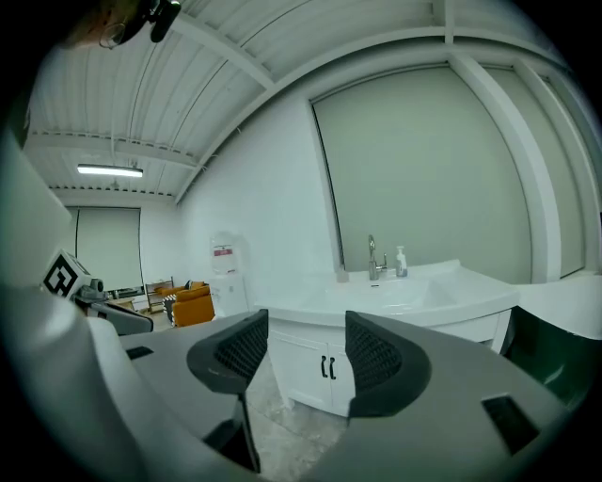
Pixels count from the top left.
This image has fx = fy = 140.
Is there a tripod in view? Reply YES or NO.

NO

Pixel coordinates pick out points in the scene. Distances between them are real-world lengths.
How far off is pixel (x=271, y=120) from pixel (x=308, y=232)? No need to be exact.

138 centimeters

Which of pixel (x=296, y=317) and pixel (x=346, y=196) is at the greater distance from the camera?

pixel (x=346, y=196)

Give the pixel coordinates of a bottle.

(x=402, y=262)

